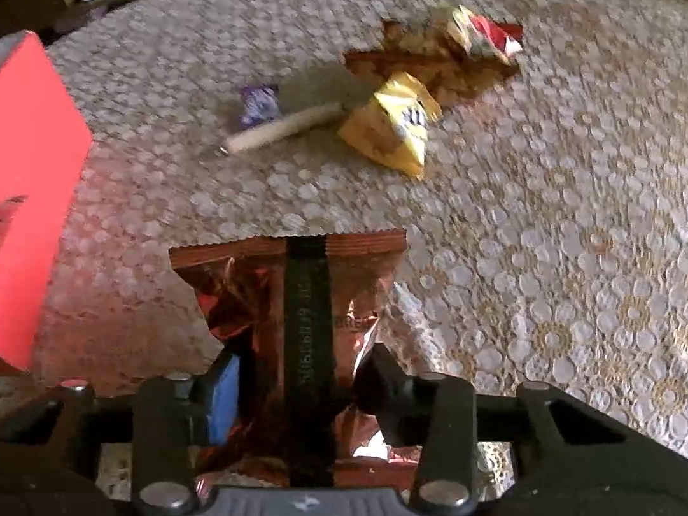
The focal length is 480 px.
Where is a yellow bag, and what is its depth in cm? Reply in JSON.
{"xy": [390, 125], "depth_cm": 25.6}
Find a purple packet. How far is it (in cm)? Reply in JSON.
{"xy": [258, 106], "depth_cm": 32.0}
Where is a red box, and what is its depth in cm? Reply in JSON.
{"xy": [11, 198], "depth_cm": 23.0}
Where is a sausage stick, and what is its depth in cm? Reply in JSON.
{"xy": [282, 128], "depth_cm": 30.2}
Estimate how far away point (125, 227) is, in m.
0.287
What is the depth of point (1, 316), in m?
0.222
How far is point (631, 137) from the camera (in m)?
0.258
